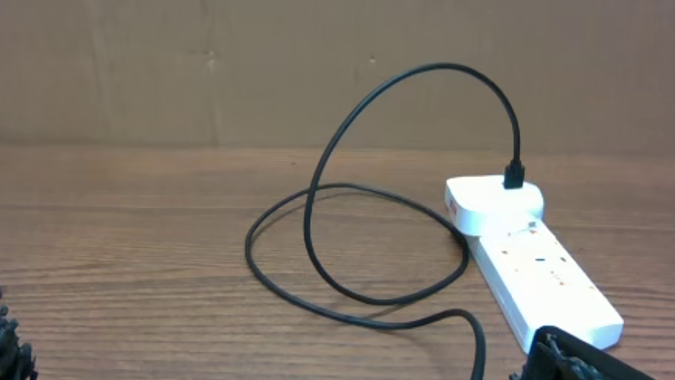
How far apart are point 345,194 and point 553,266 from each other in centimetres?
21.4

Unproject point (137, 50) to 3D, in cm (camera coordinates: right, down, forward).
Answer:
(-24.6, -17.2, 59.0)

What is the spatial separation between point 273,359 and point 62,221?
0.281 metres

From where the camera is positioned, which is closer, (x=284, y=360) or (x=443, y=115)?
(x=284, y=360)

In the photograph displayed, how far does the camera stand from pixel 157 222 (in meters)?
0.479

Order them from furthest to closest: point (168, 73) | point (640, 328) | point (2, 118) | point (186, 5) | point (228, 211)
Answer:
point (2, 118) → point (168, 73) → point (186, 5) → point (228, 211) → point (640, 328)

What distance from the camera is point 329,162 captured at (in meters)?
0.601

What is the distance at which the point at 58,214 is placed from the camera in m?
0.487

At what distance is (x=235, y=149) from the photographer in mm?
633

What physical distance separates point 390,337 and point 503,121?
355mm

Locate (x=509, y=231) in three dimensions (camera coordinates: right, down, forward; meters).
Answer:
(0.136, 0.033, 0.421)

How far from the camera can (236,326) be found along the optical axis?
0.360 metres

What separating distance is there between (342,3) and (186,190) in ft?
0.885

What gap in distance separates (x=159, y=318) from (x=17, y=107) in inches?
17.82

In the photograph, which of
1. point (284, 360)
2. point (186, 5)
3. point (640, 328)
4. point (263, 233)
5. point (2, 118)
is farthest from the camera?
point (2, 118)

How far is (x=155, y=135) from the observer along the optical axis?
0.641 metres

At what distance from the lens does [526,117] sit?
0.613 m

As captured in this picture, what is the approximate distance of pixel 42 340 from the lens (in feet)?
1.111

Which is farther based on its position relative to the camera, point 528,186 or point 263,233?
point 263,233

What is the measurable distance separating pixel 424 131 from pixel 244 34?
24.5 centimetres

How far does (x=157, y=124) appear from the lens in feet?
2.081

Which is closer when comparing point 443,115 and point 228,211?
point 228,211

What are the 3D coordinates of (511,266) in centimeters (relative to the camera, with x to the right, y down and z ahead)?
(12.6, 5.5, 38.8)
